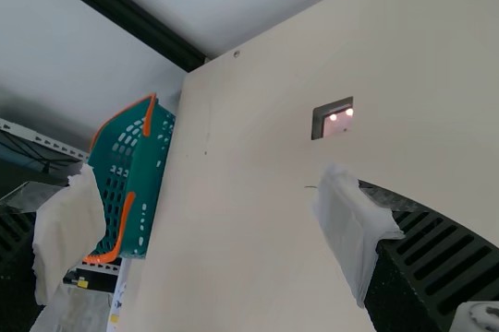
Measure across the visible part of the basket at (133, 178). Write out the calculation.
Real size ≈ 37.7 cm
Edge pixels: (104, 262), (140, 101)
Apparent size = √((140 − 104)² + (262 − 101)²) = 165 px
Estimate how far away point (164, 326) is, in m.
0.608
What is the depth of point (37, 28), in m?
0.819
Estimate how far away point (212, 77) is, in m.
0.729
